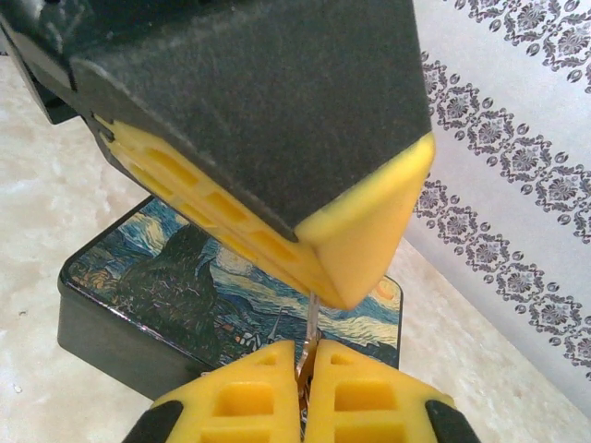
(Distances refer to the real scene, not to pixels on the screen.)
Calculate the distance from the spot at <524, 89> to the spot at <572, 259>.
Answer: ~23.7 cm
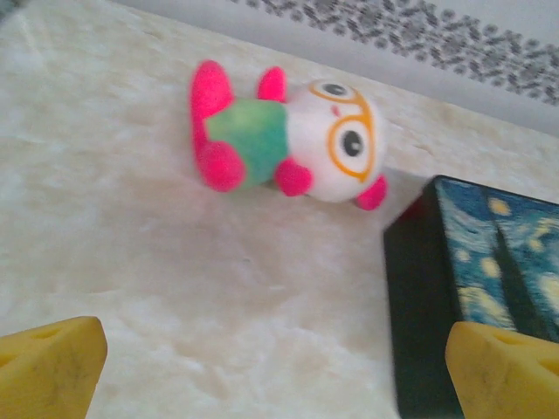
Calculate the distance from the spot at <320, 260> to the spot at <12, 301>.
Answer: ~23.5 cm
